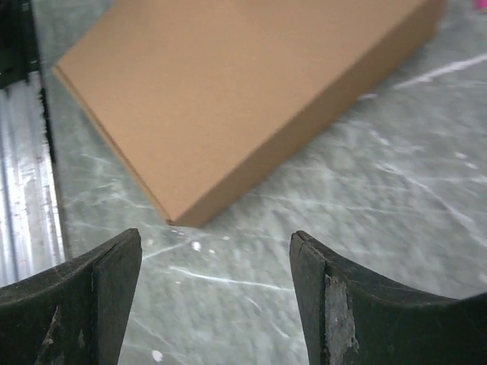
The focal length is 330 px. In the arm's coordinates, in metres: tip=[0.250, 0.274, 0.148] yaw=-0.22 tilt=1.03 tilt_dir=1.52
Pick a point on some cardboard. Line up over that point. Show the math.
Cardboard: at (203, 91)
Where the gripper would land: (267, 235)
Gap right in the picture ≈ -0.037 m
Gap up in the picture ≈ 0.105 m
Picture right, in the arm's axes = (cos(yaw), sin(yaw)) = (cos(-0.22), sin(-0.22)) = (0.976, -0.218)
Picture up, in the arm's axes = (-sin(yaw), cos(yaw)) = (0.218, 0.976)
Move = gap right × picture right + gap up × picture up = -0.037 × (0.976, -0.218) + 0.105 × (0.218, 0.976) = (-0.013, 0.111) m
New position = tip + move = (0.250, 0.274) + (-0.013, 0.111) = (0.237, 0.385) m
Length of the move = √((-0.013)² + 0.111²) = 0.112 m
Already lined up (within 0.02 m)? 0.112 ≥ 0.02, so no
